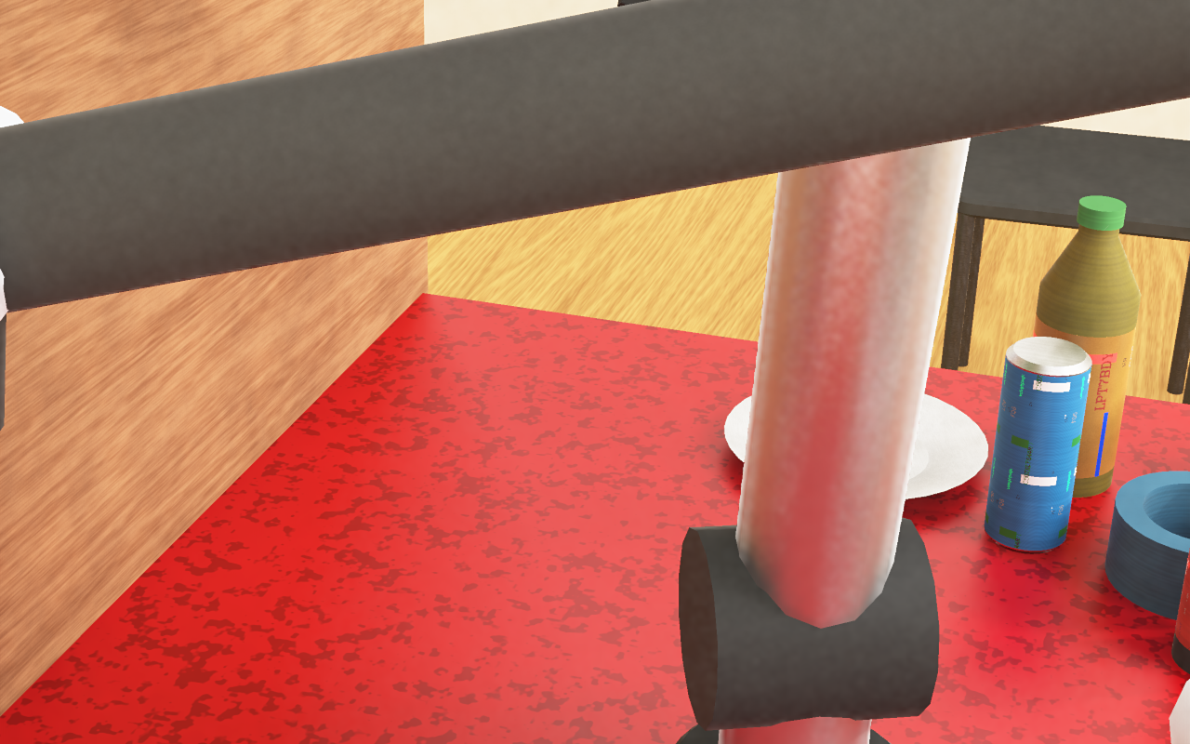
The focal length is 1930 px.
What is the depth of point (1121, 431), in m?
1.411
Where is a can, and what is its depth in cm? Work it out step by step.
Location: (1037, 444)
Edges: (1021, 552), (1051, 338)
Size in pixels = √((1051 − 1021)² + (552 − 338)²) = 216 px
Real size ≈ 14.0 cm
Depth = focal length × real size ÷ size in pixels = 1930 × 14.0 ÷ 216 = 125.1 cm
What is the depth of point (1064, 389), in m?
1.196
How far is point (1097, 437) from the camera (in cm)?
130.2
